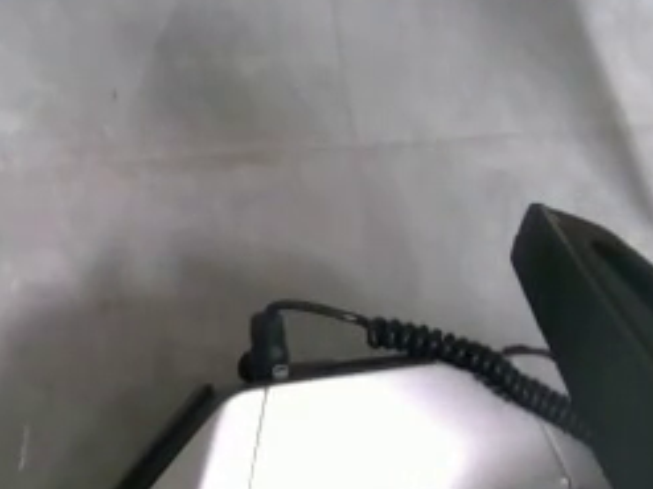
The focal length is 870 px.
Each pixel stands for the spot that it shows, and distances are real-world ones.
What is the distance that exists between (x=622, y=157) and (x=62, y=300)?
617 mm

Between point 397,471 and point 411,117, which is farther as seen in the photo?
point 411,117

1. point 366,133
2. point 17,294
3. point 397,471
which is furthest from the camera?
point 366,133

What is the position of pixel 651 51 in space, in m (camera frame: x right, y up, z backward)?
(0.346, 0.210, -1.049)

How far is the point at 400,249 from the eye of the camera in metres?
0.89

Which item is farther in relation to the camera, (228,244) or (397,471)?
(228,244)

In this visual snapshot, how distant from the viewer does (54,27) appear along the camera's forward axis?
31.69 inches

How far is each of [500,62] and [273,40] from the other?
25.0 centimetres

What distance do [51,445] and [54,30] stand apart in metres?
0.39

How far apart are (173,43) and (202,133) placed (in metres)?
0.10

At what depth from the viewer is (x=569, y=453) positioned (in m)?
0.62

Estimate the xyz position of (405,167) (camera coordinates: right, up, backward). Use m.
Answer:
(0.075, 0.077, -0.912)

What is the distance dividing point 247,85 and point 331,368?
0.38m

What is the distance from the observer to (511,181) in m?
0.95

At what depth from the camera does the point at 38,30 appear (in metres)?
0.80

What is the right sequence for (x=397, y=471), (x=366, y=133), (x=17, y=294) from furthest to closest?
(x=366, y=133), (x=17, y=294), (x=397, y=471)

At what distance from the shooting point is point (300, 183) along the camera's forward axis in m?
0.87

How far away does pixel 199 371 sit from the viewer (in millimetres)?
792

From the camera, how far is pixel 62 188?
0.78 m

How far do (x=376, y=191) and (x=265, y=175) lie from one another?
0.12m

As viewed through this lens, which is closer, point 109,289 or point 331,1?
point 109,289

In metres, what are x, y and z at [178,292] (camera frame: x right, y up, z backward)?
(-0.140, -0.045, -0.802)

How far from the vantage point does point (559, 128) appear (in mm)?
988
